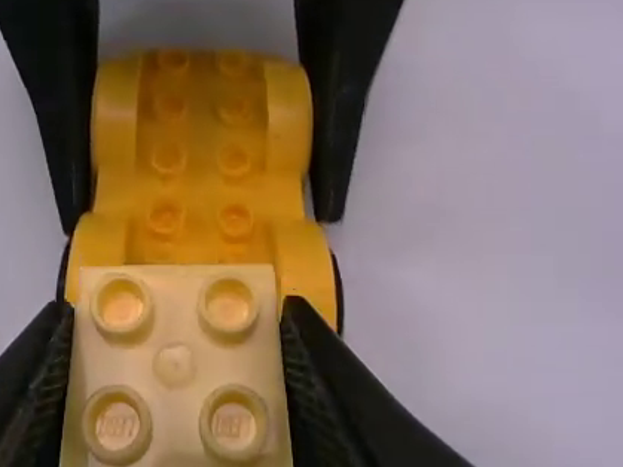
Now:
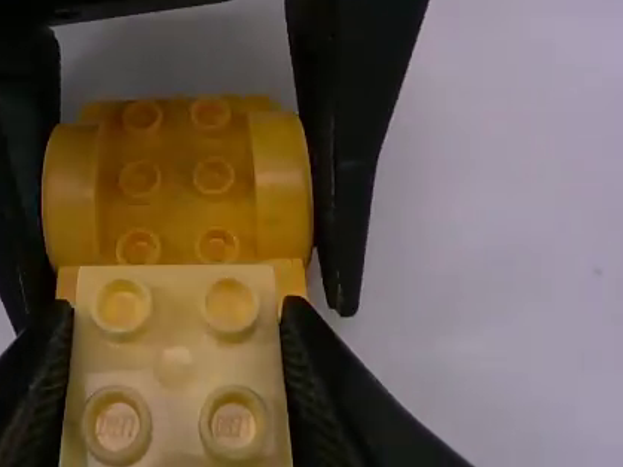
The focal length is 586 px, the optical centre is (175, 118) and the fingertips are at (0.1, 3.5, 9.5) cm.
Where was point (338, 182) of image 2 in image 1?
[338, 104]
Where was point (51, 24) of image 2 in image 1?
out of view
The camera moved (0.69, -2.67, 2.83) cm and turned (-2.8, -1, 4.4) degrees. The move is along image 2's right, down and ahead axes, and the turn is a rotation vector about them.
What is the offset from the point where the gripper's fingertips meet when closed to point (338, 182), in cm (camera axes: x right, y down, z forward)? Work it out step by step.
Match in image 1: (338, 104)
Lens distortion: small
With the camera's turn undone = (338, 104) rotated by (2.8, 1, -4.4) degrees = (347, 62)
Parallax in y = 62 - 182 = -120 px
Pixels from centre = 62 - 118 = -56 px
Depth = (focal length · move down - pixels from centre · move ahead) / parallax = (586 · (-2.67) - (-56) · 2.83) / (-120) = (-1564.62 - (-158.48)) / (-120) = -1406.14 / (-120) = 11.7 cm
Right of the camera = (x - centre x) · depth / focal length = (338 - 175) · 11.7 / 586 = 3.3 cm
Down from the camera = (y - centre y) · depth / focal length = (182 - 118) · 11.7 / 586 = 1.3 cm
Offset = (right, down, depth) - fingertips = (3.3, 1.3, 11.7) - (0.1, 3.5, 9.5) = (3.2, -2.2, 2.2) cm
Is that point where the fingertips would close? no
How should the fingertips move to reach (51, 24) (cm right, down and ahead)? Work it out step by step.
Match in image 1: out of view, so can't triangulate
Depth by eye ≈ 14.7 cm
Right of the camera = (x - centre x) · depth / focal length = (51 - 175) · 14.7 / 586 = -3.1 cm
Down from the camera = (y - centre y) · depth / focal length = (24 - 118) · 14.7 / 586 = -2.4 cm
Offset = (right, down, depth) - fingertips = (-3.1, -2.4, 14.7) - (0.1, 3.5, 9.5) = (-3.2, -5.9, 5.2) cm
Is that point where the fingertips would close? no
